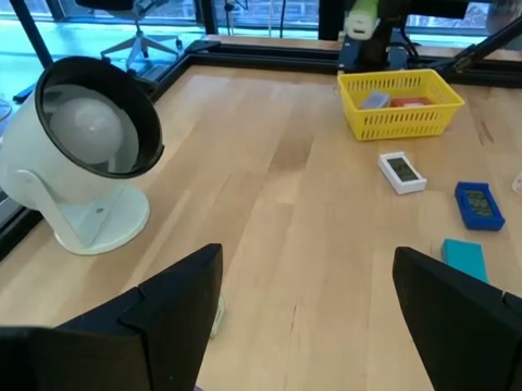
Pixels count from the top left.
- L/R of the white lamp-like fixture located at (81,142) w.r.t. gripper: left
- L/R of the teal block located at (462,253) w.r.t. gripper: right
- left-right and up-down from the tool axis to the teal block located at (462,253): right 17 centimeters and down 11 centimeters
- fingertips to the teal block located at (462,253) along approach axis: 20 centimeters
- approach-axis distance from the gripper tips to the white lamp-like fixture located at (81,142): 20 centimeters
